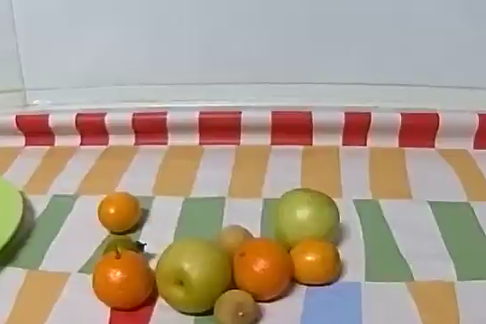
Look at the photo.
- Two claims: the yellow-green apple located at 194,275 is to the left of the pale green apple located at 307,217, or the yellow-green apple located at 194,275 is to the right of the pale green apple located at 307,217, from the camera's view. Which direction appears in the true claim: right or left?
- left
- If a person described the pale green apple located at 307,217 as being to the left of the yellow-green apple located at 194,275 here, did they make an error?
- yes
- Viewed upside down, would the yellow-green apple located at 194,275 look lower in the photo than the pale green apple located at 307,217?
- no
